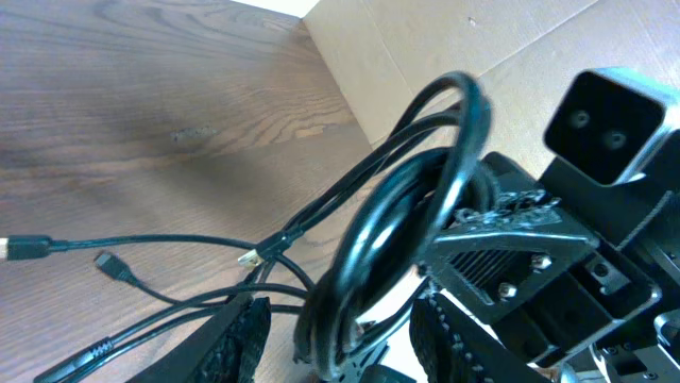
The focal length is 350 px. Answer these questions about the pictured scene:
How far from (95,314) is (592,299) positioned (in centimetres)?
43.8

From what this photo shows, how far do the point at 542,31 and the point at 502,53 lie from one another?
0.09m

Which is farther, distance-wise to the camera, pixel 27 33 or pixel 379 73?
pixel 379 73

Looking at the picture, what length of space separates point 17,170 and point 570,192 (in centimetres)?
50.4

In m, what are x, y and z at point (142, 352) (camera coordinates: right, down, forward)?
(-0.222, 0.179, 0.380)

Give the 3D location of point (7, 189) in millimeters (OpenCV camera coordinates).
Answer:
(-345, -2, 352)

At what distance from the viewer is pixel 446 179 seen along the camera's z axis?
0.10 meters

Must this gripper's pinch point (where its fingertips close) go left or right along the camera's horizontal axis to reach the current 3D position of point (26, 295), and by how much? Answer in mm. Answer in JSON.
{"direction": "left", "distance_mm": 305}

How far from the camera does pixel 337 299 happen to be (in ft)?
0.35

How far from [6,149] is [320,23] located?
796mm

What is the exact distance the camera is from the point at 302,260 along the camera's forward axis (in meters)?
0.61

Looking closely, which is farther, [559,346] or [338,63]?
[338,63]

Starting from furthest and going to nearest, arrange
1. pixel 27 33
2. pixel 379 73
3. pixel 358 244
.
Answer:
pixel 379 73, pixel 27 33, pixel 358 244

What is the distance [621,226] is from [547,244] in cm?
5.2

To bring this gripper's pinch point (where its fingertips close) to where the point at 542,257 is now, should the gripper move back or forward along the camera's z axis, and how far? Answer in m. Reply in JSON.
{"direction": "forward", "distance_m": 0.055}

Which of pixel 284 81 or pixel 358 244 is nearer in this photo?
pixel 358 244

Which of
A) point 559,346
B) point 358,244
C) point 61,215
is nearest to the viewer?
point 358,244

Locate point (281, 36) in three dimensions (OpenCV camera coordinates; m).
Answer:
(-0.154, -0.388, 0.861)

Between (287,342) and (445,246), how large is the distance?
0.46 metres

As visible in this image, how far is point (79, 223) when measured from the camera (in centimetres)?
38.5

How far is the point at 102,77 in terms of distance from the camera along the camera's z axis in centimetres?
47.7

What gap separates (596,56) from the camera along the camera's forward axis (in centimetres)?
69.5

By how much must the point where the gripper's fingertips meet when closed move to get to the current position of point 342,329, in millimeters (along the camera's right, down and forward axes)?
(1, 11, 16)

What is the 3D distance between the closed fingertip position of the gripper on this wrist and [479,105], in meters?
0.07

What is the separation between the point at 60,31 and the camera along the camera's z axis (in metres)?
0.46

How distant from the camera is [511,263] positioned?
0.522 ft

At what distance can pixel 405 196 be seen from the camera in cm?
11.0
